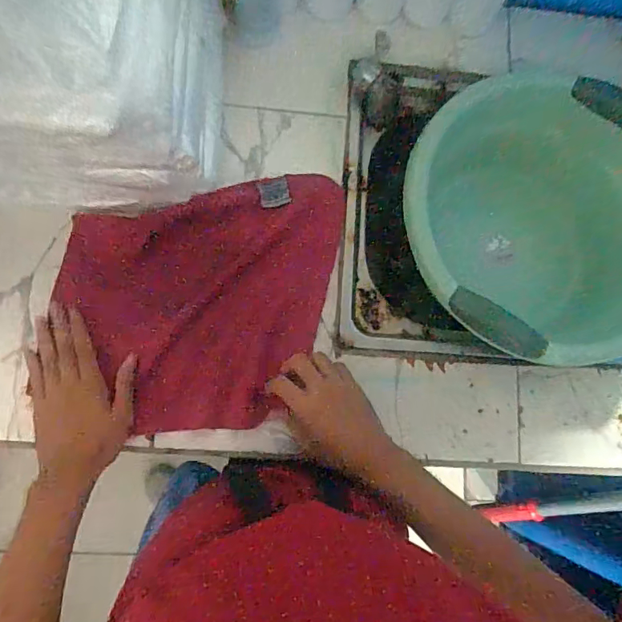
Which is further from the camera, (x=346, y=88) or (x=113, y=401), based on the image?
(x=346, y=88)

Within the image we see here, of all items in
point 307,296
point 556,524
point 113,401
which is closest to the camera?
point 113,401

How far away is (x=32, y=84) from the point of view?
35.1 centimetres

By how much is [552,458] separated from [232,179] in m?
0.47

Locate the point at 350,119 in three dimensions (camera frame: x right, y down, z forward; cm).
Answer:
(4.8, -23.2, 57.7)

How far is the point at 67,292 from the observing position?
501mm

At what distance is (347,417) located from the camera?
18.11 inches

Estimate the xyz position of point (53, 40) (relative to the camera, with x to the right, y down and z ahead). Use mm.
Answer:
(-185, -194, 341)

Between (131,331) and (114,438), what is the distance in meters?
0.11

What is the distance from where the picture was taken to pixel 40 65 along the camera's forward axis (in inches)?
13.52

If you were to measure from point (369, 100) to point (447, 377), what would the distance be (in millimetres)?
339

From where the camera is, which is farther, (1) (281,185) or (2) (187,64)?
(1) (281,185)

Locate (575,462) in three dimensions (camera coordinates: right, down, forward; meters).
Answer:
(0.288, 0.166, 0.519)

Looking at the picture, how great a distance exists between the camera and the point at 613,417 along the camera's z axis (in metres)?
0.54

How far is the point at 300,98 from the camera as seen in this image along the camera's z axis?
1.903 ft

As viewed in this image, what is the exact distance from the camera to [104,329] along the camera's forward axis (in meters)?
0.49

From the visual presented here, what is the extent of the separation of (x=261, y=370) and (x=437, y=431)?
0.671 feet

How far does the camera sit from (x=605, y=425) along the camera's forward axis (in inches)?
21.05

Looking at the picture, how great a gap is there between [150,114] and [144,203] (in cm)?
12.5

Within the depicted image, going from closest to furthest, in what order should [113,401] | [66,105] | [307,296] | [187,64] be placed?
[66,105]
[187,64]
[113,401]
[307,296]

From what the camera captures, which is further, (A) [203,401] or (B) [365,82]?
(B) [365,82]

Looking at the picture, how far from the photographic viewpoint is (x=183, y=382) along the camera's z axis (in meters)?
0.51

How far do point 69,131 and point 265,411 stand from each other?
0.32m
